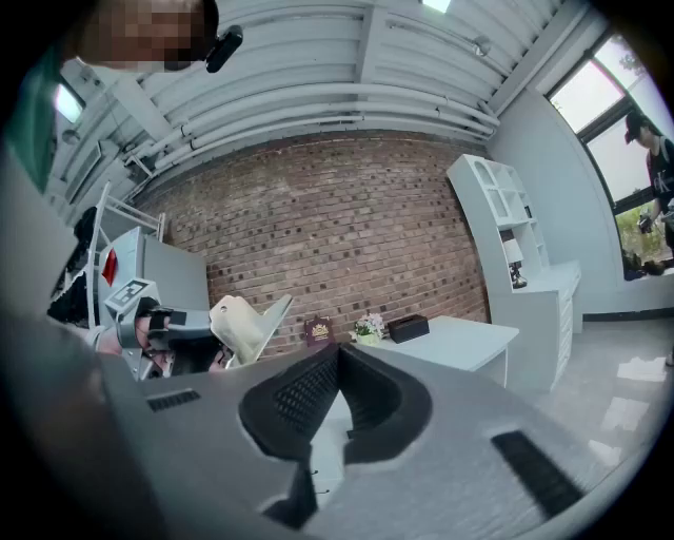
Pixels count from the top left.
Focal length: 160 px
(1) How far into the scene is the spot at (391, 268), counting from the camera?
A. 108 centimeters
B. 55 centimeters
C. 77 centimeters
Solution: A.
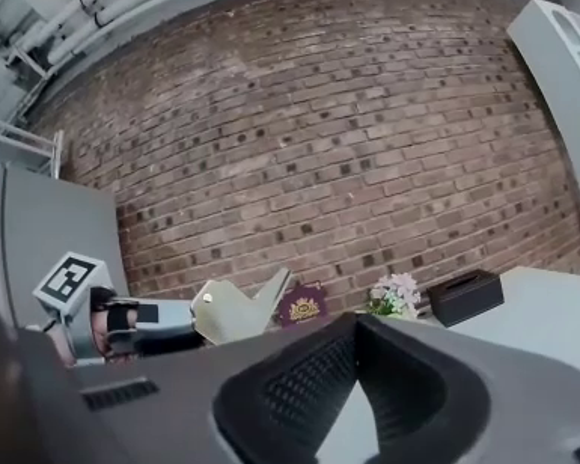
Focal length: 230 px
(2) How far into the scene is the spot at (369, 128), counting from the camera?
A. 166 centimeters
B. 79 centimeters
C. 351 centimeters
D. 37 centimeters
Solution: B.
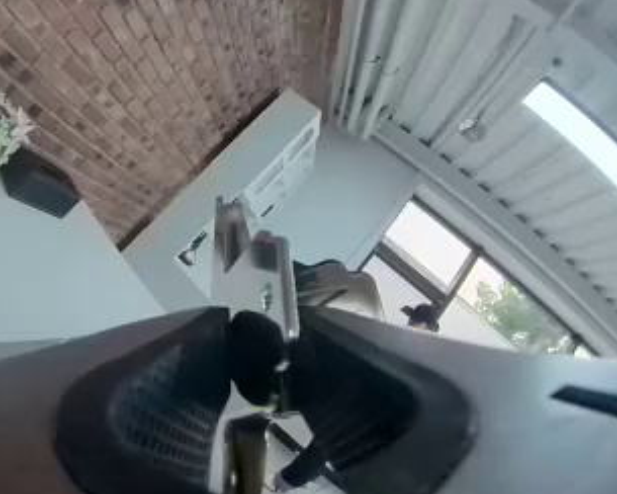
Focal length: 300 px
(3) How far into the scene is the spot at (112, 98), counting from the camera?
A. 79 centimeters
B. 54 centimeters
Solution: A.
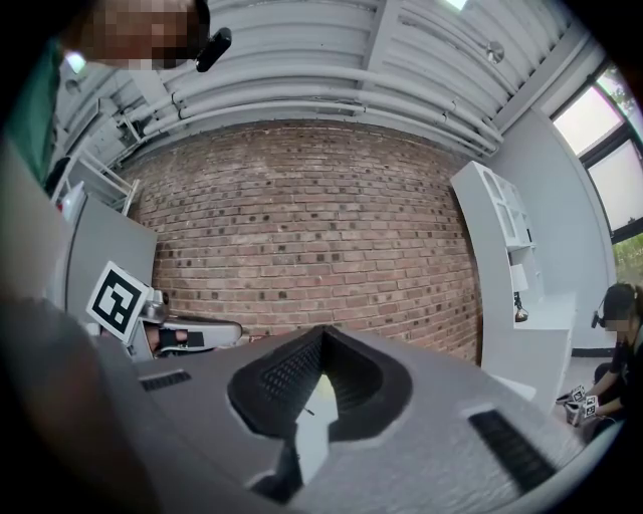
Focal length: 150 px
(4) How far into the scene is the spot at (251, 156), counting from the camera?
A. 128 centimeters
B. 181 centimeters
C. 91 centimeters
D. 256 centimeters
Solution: C.
